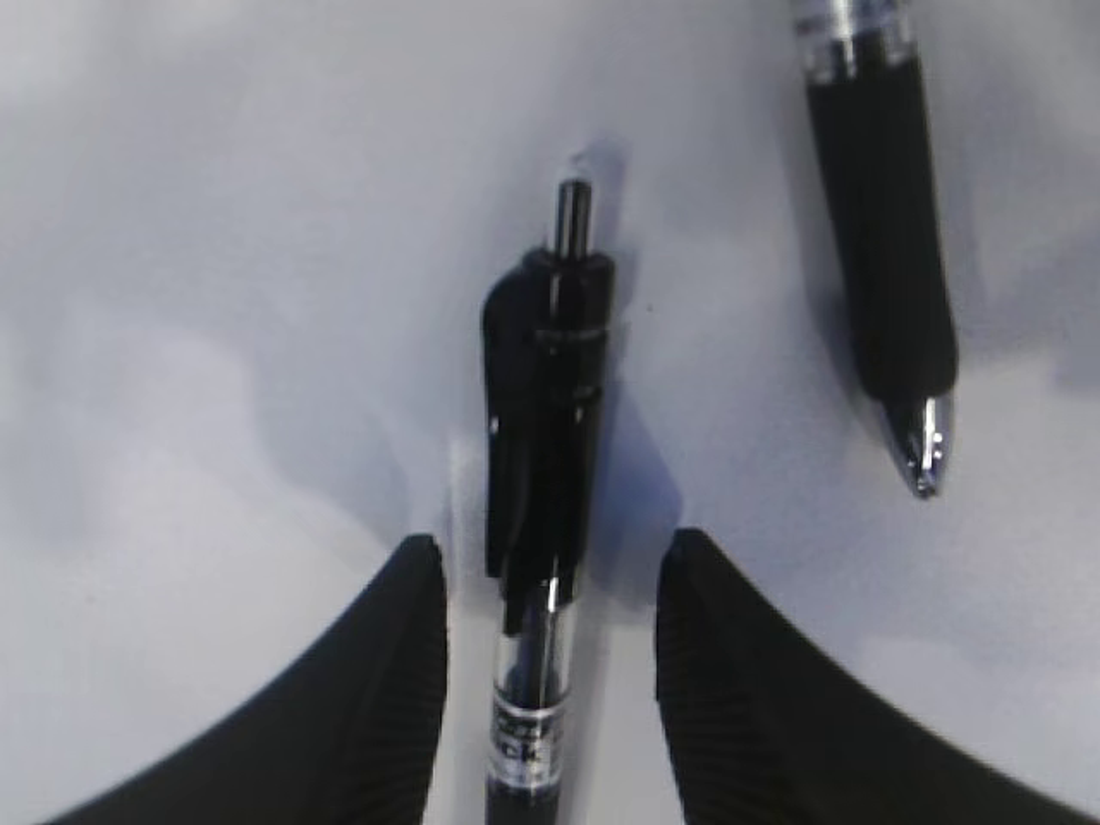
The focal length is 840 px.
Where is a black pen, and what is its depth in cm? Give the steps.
Position in the image: (861, 59)
Opposite edges: (840, 252), (939, 235)
Size in pixels = √((939 − 840)² + (252 − 235)²) = 100 px
Physical size ≈ 1.1 cm
Depth = focal length × physical size / size in pixels = 840 × 1.1 / 100 = 9.2 cm
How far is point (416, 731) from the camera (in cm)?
9.8
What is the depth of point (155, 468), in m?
0.12
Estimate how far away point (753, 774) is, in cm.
7.3
